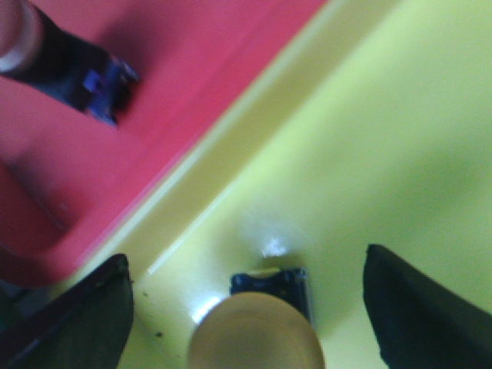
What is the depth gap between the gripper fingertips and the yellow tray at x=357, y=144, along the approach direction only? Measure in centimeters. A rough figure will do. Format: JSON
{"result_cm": 7}
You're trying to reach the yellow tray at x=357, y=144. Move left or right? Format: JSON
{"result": "right"}
